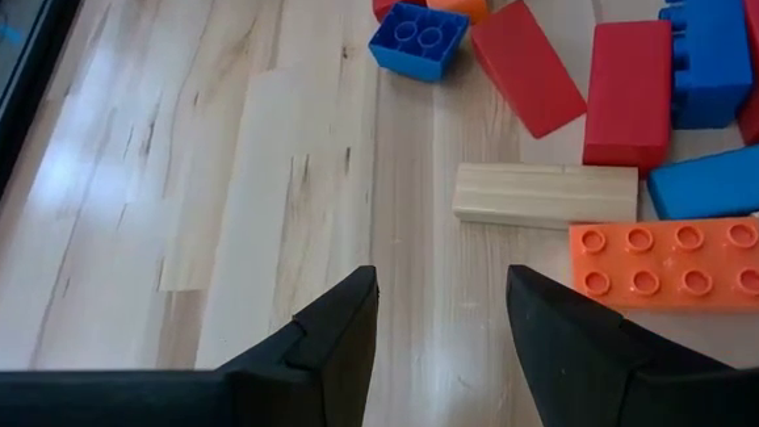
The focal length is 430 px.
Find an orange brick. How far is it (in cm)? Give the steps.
Position in the image: (672, 262)
Edges: (672, 222), (676, 309)
Apparent span = √((676 − 672)² + (309 − 222)²) = 87 px
True span ≈ 3.2 cm
Distance = focal length × true span ÷ apparent span = 430 × 3.2 ÷ 87 = 15.8 cm
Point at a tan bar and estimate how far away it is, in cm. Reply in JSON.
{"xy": [542, 195], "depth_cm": 18.1}
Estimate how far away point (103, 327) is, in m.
0.26
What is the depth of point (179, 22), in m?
0.35
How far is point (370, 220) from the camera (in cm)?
22.2
